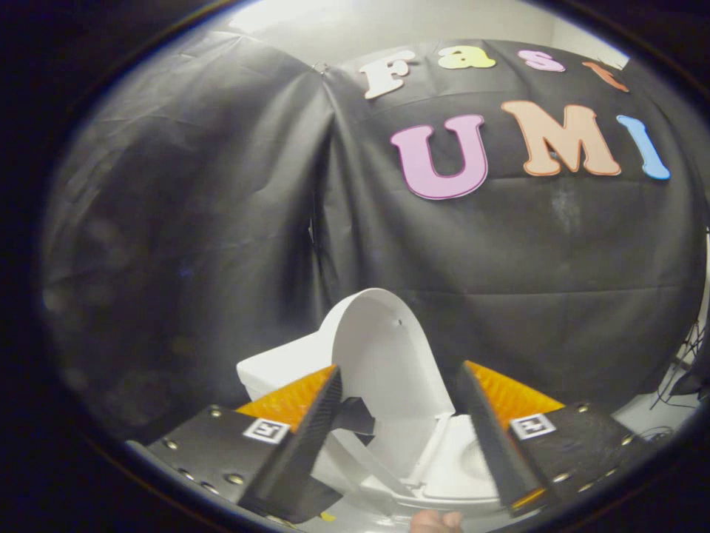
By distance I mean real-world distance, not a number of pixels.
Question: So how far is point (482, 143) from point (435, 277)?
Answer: Approximately 52.5 centimetres

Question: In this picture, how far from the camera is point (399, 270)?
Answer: Approximately 79.4 centimetres

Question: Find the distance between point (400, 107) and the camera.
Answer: Approximately 73.3 centimetres

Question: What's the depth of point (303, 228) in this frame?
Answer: Approximately 72.9 centimetres

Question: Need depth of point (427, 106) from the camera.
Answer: Approximately 66.8 centimetres

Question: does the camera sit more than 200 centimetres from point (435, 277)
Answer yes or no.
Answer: No

